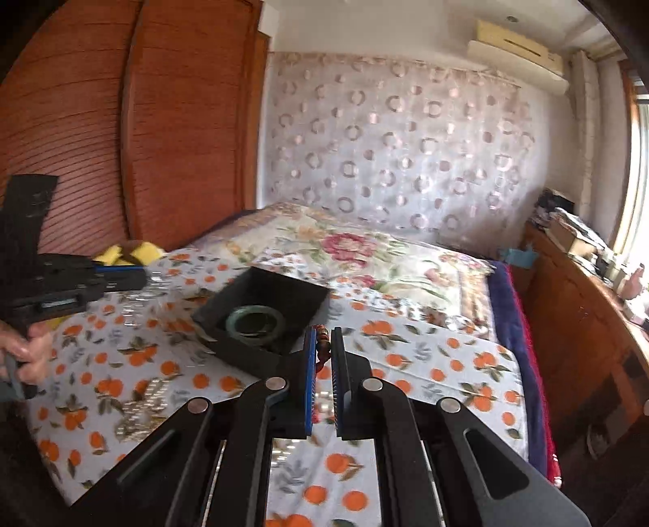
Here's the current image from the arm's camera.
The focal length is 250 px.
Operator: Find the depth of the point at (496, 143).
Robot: 139.2 centimetres
